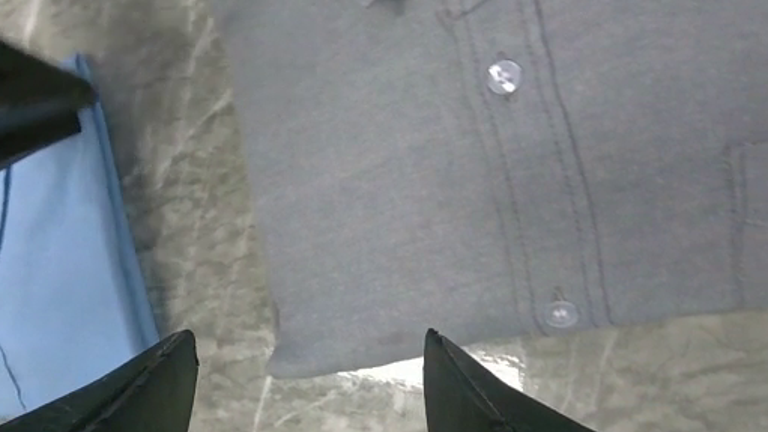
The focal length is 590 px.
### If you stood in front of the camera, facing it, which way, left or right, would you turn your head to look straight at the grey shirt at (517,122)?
left

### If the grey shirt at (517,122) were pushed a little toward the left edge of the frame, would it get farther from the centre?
no

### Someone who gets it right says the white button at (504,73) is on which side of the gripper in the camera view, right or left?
right

